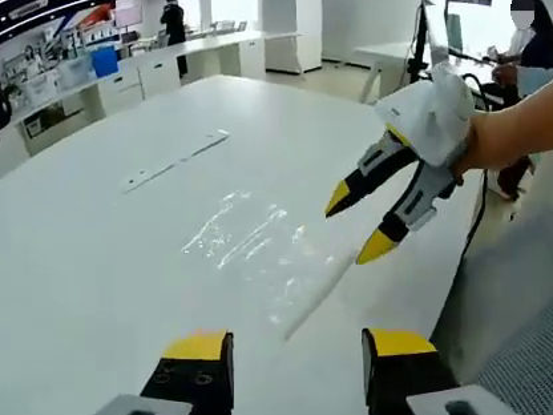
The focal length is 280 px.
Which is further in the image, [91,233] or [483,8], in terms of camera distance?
[483,8]

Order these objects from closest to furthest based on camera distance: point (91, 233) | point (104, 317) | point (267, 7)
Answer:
point (104, 317) < point (91, 233) < point (267, 7)

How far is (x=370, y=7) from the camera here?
11.613ft

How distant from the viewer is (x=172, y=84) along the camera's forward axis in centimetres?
236.8

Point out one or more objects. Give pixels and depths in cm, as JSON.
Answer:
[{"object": "smooth white oval table", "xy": [61, 281], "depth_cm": 34.1}]

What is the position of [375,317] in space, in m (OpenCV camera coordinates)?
(0.115, 0.130, 0.299)

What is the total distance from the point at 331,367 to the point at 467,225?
0.336 meters

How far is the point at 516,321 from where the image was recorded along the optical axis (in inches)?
7.55

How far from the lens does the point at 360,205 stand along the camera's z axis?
45.8 cm

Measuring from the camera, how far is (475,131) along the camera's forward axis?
0.713 feet

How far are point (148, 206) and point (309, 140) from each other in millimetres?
387

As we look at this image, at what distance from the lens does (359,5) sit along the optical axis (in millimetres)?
3633

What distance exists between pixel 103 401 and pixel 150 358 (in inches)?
3.41

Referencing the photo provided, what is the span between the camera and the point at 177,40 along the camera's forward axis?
3480mm

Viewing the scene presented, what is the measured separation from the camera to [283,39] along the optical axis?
139.87 inches

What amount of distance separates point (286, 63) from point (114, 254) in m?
4.116

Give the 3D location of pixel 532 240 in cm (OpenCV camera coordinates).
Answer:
(30.3, 4.2, 23.0)

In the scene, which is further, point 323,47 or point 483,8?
point 323,47
